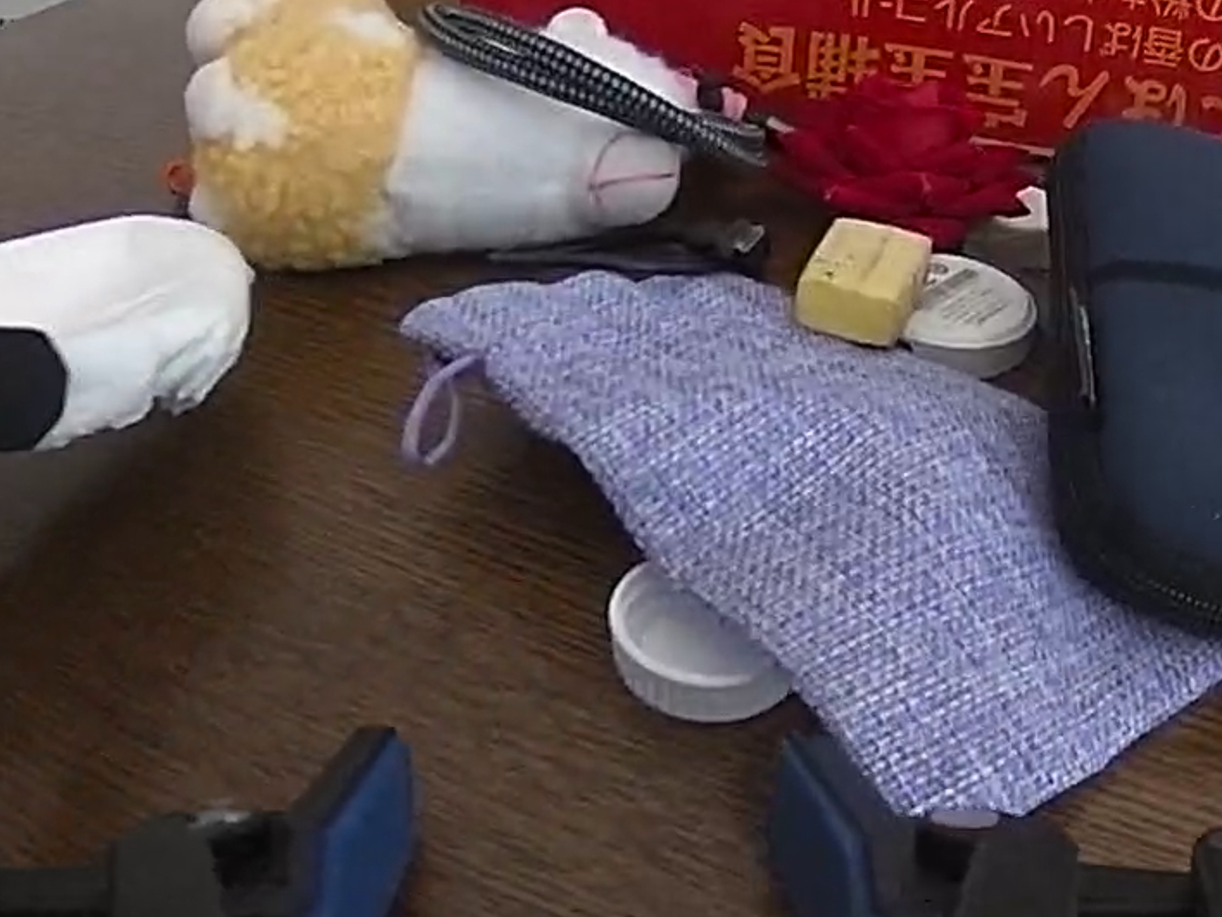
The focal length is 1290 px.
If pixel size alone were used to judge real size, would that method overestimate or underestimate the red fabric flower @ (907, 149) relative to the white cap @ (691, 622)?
underestimate
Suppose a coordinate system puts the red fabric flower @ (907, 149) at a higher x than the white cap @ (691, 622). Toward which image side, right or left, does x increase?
right
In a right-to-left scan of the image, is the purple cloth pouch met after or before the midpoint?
before
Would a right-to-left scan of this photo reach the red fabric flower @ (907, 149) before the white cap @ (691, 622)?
yes
